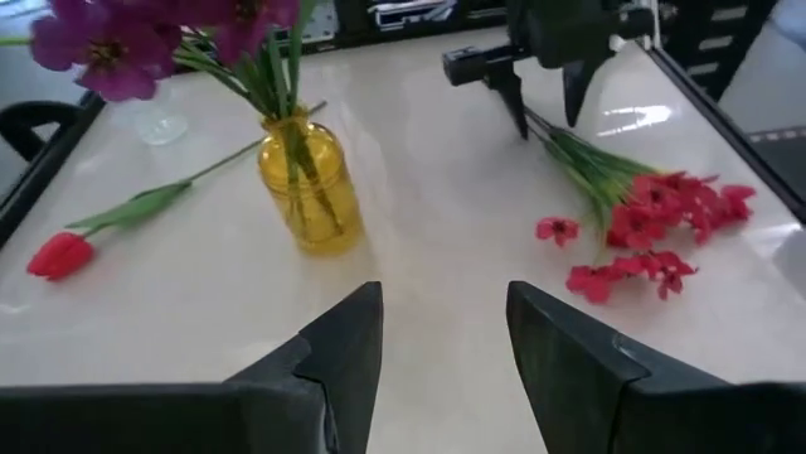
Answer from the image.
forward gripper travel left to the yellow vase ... 0.198 metres
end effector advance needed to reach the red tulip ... 0.236 metres
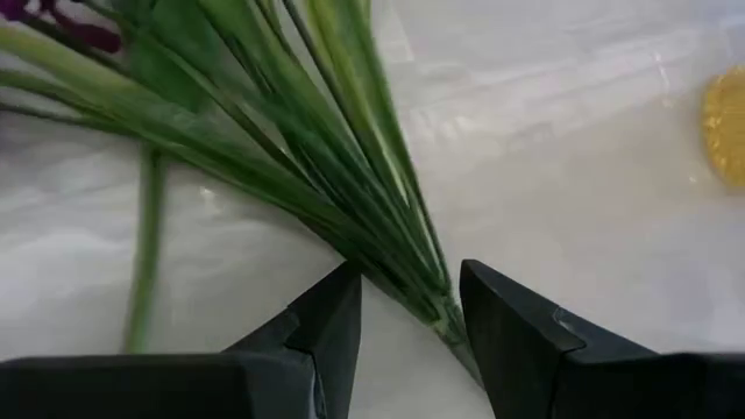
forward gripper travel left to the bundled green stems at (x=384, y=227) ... 0.010 metres
